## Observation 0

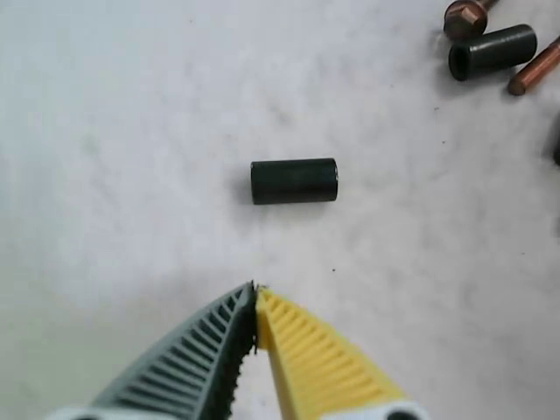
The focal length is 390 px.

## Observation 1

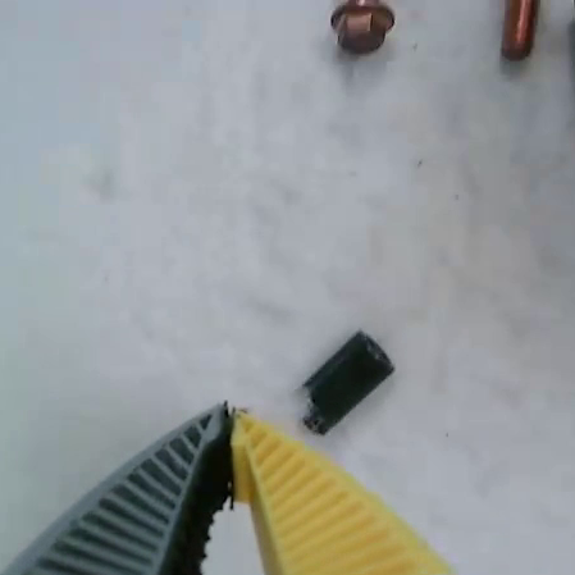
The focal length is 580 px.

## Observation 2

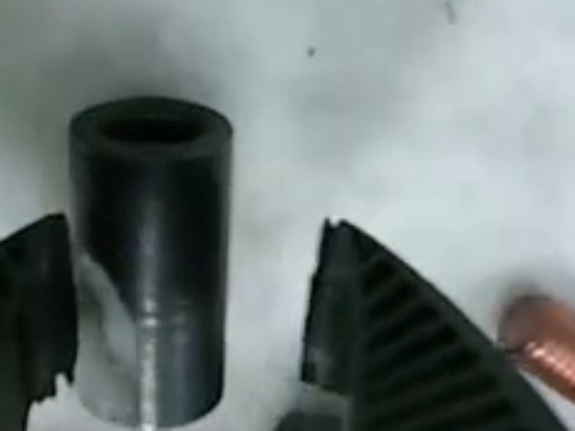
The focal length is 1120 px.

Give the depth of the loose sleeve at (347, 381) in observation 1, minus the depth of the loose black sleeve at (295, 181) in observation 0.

3.5 cm

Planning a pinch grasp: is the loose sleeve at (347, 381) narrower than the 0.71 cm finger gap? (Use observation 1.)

no

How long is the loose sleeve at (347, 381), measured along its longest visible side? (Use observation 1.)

3.5 cm

